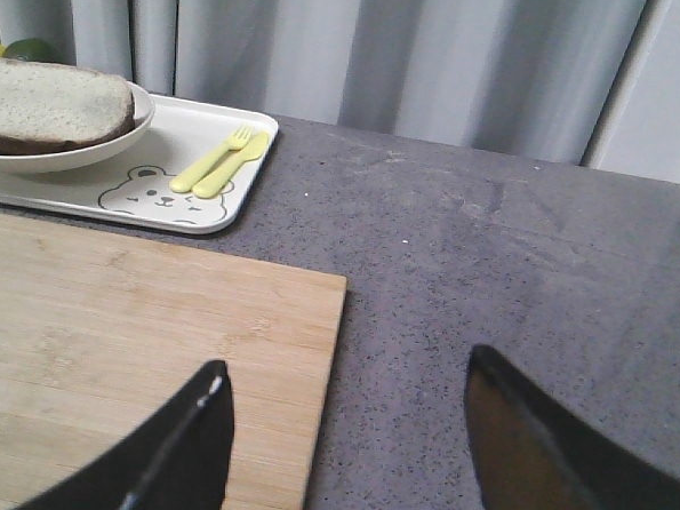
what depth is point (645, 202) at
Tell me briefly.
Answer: The range from the camera to point (645, 202) is 66.1 centimetres.
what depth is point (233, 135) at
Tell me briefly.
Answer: The range from the camera to point (233, 135) is 64.0 centimetres.
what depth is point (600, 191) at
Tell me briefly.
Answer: The range from the camera to point (600, 191) is 67.1 centimetres.
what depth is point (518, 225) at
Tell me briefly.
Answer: The range from the camera to point (518, 225) is 58.0 centimetres.
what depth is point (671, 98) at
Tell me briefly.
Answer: The range from the camera to point (671, 98) is 65.5 centimetres.
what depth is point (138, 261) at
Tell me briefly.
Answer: The range from the camera to point (138, 261) is 42.7 centimetres.
